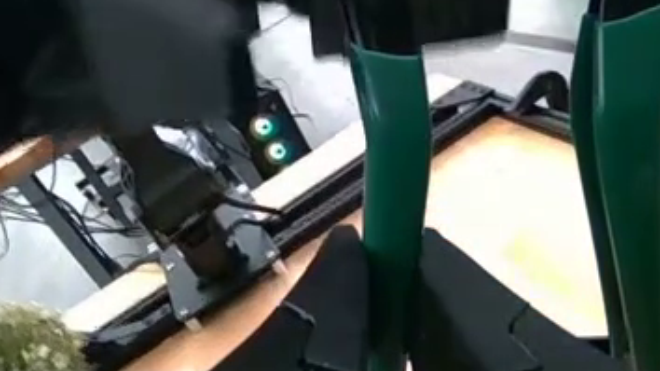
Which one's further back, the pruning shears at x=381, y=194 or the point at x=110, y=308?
The point at x=110, y=308
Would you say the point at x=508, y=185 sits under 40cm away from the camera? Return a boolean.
False
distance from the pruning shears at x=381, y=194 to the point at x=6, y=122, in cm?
8cm
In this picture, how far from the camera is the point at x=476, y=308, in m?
0.07m
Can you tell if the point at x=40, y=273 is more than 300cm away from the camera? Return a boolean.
False
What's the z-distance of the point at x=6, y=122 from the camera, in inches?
5in
